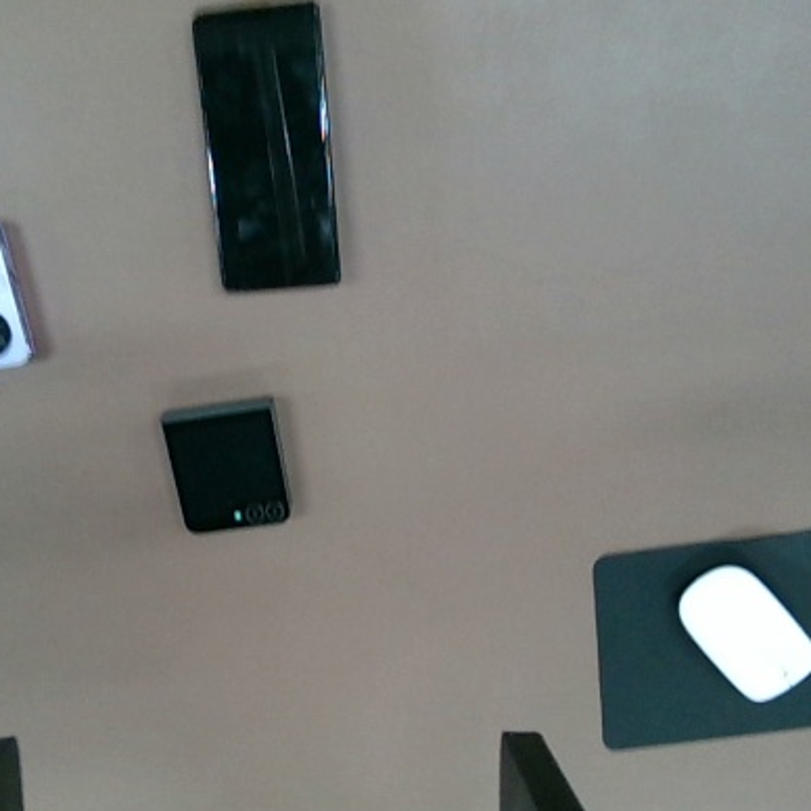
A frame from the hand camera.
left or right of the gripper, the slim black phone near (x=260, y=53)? left
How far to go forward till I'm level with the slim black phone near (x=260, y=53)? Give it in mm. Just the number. 304
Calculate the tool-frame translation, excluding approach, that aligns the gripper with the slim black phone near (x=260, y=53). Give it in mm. 21 left and 252 up
